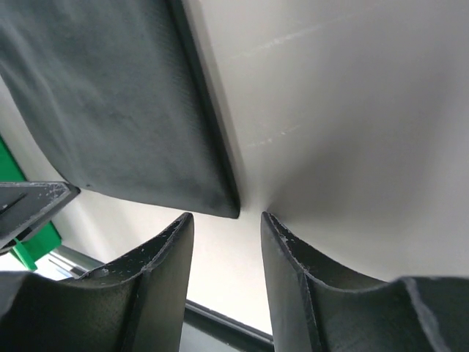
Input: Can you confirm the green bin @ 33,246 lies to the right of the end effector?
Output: Nope.
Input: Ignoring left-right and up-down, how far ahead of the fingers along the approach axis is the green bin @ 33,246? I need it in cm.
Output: The fingertips would come level with the green bin @ 33,246 after a forward move of 12.9 cm.
